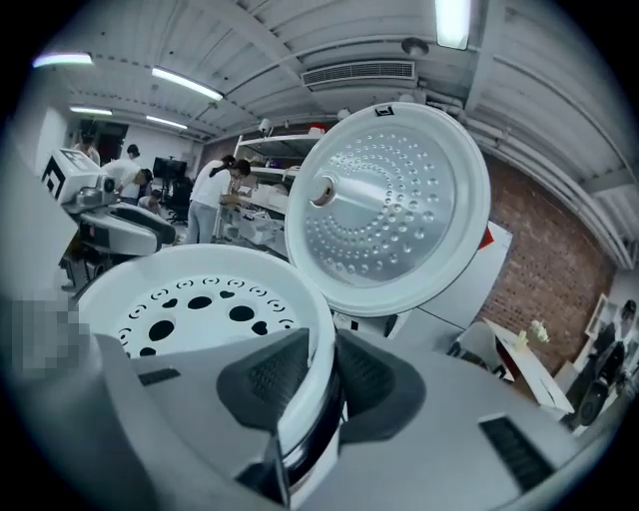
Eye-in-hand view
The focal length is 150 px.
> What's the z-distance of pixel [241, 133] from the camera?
110.2 inches.
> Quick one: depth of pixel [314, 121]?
75.9 inches.
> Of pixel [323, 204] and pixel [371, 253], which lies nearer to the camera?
Pixel [371, 253].
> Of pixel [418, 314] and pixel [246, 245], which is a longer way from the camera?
Pixel [246, 245].
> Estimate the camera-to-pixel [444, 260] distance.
4.1 inches.
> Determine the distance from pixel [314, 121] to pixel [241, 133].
87.2 inches.
